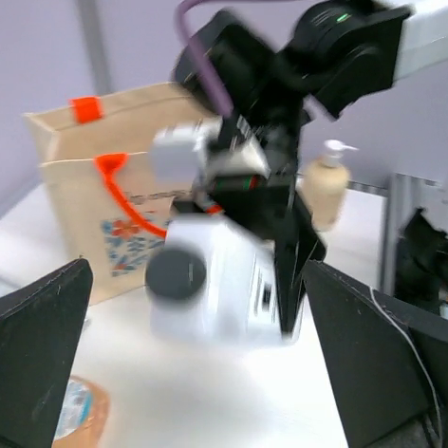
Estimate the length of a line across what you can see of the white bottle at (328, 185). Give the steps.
Actual size ≈ 7.5 cm
Edge pixels: (303, 178), (345, 191)
Size in pixels = √((345 - 303)² + (191 - 178)²) = 44 px
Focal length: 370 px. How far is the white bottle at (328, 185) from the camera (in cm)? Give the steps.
Distance = focal length · actual size / size in pixels = 370 · 7.5 / 44 = 63.1 cm
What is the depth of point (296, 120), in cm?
30.4
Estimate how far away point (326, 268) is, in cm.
13.3
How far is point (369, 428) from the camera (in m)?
0.096
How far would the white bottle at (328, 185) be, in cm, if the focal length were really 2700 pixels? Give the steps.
Distance = focal length · actual size / size in pixels = 2700 · 7.5 / 44 = 460.2 cm
